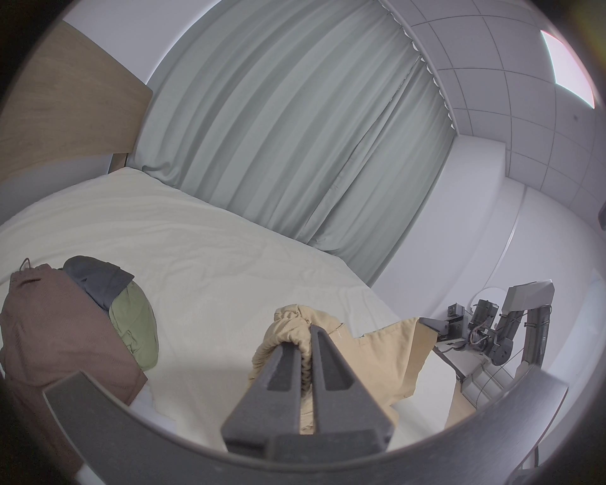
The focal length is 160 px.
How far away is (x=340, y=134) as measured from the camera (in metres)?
1.119

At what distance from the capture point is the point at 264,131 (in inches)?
36.38

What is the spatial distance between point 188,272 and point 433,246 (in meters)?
2.363

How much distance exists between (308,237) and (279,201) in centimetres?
42.2

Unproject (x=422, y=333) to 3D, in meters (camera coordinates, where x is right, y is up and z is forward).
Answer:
(0.238, -0.179, 0.254)

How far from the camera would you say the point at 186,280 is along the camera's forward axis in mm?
363

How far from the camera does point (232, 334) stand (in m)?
0.316

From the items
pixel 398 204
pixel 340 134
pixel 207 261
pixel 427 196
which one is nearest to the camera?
pixel 207 261

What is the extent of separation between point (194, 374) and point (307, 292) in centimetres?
53.0

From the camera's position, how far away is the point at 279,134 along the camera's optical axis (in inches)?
38.35

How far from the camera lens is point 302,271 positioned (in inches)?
34.22

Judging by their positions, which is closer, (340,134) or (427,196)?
(340,134)

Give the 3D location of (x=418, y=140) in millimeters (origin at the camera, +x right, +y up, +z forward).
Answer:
(1259, 1123, 1377)

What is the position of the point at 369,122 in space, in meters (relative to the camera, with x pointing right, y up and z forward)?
(0.569, 1.029, 1.142)

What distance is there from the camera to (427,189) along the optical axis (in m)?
1.791

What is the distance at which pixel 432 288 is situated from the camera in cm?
166.2

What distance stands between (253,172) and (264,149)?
17.5 cm

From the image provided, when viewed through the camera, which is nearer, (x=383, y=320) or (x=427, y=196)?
(x=383, y=320)

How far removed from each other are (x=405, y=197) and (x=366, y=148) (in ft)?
2.873

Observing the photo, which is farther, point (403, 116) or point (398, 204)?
point (398, 204)

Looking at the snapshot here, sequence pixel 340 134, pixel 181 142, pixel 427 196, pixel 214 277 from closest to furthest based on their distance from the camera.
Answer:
1. pixel 214 277
2. pixel 181 142
3. pixel 340 134
4. pixel 427 196

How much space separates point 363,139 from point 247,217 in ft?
3.730

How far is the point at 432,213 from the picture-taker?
1.789 meters
